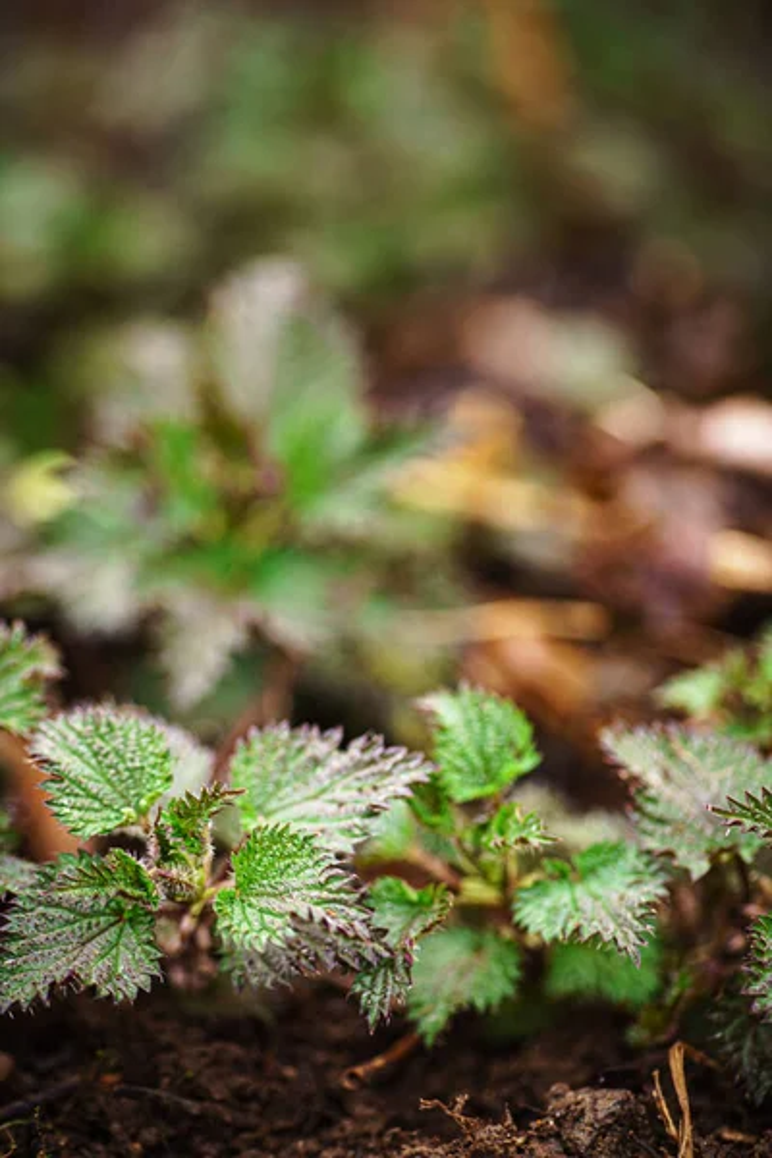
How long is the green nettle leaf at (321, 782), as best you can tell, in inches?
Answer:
1.3in
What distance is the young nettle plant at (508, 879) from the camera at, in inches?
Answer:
9.8in
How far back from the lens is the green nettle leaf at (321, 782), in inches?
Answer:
9.3in
